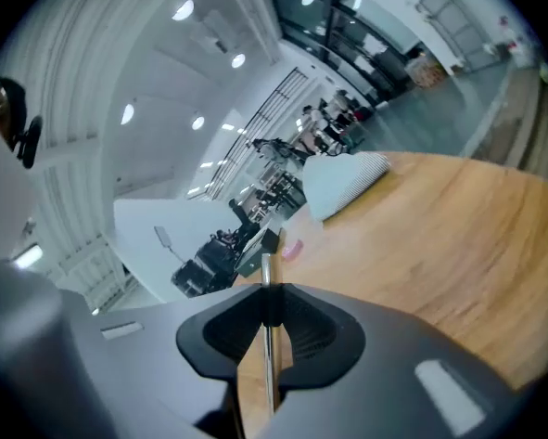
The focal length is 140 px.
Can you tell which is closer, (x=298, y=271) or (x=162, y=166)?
(x=298, y=271)

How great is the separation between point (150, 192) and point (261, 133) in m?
6.095

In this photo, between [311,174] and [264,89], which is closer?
[311,174]

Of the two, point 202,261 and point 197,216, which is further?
point 197,216

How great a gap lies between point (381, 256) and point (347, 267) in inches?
2.58

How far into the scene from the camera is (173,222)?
310.9 cm

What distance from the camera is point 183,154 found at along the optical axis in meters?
5.466

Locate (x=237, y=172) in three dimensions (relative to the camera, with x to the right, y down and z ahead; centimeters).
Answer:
(-168.4, -220.4, 617.5)

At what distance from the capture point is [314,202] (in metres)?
0.435

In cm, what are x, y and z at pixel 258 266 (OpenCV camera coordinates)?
(-7.1, 21.6, 61.6)

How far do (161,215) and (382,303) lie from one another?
4.122 m

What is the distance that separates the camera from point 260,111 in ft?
16.349

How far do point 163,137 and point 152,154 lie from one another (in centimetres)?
83.9

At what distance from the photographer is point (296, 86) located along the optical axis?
416.3 centimetres

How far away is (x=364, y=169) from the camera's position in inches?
11.75

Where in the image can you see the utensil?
(267,342)

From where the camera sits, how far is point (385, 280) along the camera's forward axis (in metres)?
0.152

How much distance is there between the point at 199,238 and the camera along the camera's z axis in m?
3.323
